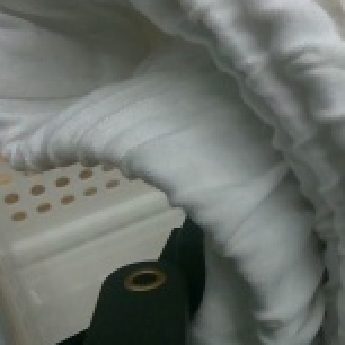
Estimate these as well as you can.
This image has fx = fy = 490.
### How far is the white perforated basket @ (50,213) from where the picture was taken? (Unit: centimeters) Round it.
34 cm

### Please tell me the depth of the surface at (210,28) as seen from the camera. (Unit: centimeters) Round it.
7 cm

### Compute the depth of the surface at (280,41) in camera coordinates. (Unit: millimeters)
65 mm

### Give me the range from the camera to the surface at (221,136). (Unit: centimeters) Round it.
8 cm

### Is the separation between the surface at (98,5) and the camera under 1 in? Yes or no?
no

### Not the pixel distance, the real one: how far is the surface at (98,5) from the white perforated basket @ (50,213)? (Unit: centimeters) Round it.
27 cm

